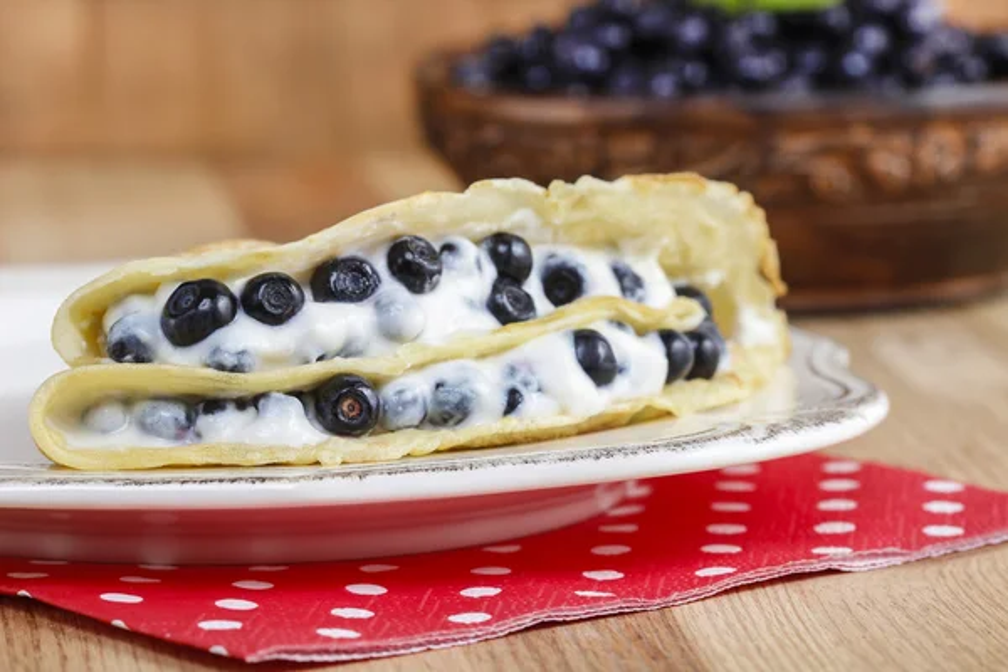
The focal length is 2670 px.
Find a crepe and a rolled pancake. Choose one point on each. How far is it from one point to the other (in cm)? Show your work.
Crepe: at (488, 209), depth: about 42.8 cm
Rolled pancake: at (387, 446), depth: about 40.8 cm
Gap in the image plane: about 4.0 cm
Depth gap = 42.8 - 40.8 = 2.0 cm
Straight-line distance = sqrt(gap in the image plane^2 + depth gap^2) = sqrt(4.0^2 + 2.0^2) = 4.5 cm
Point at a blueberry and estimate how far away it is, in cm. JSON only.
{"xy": [197, 311], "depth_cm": 40.6}
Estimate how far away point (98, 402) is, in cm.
41.1
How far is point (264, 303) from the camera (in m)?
0.409
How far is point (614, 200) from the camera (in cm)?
44.3
